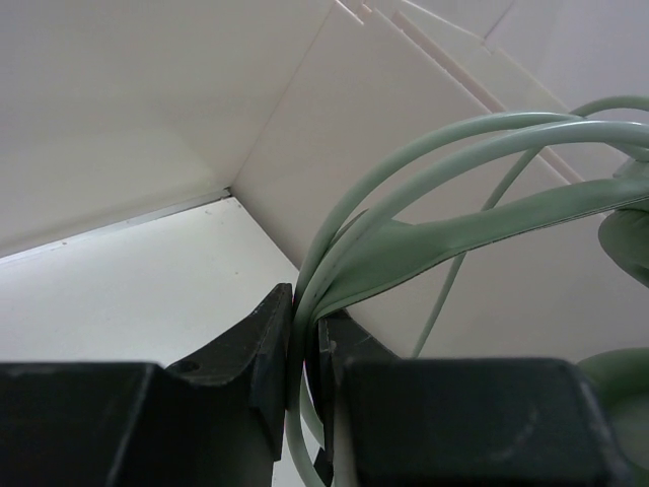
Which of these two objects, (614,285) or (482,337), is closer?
(614,285)

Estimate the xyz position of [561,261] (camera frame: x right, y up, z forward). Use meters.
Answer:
(0.416, -0.021, 0.699)

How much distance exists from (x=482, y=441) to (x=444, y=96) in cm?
78.7

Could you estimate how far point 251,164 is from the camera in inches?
39.89

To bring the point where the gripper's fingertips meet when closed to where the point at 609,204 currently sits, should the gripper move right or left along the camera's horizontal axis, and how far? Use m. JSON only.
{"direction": "right", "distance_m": 0.086}

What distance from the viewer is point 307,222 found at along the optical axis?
98.2 cm

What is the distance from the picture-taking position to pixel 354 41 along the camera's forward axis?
0.78m

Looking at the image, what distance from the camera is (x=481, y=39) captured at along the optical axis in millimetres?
1017

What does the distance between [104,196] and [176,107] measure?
0.21 m

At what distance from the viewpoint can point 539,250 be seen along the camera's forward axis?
0.71 m

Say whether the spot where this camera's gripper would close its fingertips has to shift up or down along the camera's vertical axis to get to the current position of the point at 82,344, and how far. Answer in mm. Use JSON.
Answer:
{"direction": "down", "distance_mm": 133}

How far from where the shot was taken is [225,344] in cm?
8.9

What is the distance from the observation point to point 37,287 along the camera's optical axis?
0.63 metres

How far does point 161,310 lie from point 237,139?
1.361 feet

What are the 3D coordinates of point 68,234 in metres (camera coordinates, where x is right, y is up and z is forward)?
(-0.470, 0.026, 0.714)

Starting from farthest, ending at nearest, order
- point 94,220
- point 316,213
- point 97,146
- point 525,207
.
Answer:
1. point 316,213
2. point 94,220
3. point 97,146
4. point 525,207

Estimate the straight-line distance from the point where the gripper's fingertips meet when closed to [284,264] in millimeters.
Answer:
836

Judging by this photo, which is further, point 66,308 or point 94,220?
point 94,220

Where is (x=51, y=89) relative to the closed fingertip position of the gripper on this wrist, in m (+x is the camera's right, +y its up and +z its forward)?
(-0.334, 0.213, 0.334)

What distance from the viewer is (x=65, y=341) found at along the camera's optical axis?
0.60 meters

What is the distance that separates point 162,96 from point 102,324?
38.3 centimetres

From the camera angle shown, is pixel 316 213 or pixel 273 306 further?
pixel 316 213

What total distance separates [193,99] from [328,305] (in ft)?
2.21

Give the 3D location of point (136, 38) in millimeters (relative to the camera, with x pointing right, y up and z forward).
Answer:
(-249, 276, 513)

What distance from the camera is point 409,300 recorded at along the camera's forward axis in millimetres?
901

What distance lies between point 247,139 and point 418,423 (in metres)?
0.96

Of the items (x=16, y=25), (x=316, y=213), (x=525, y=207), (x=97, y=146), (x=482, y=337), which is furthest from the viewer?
(x=316, y=213)
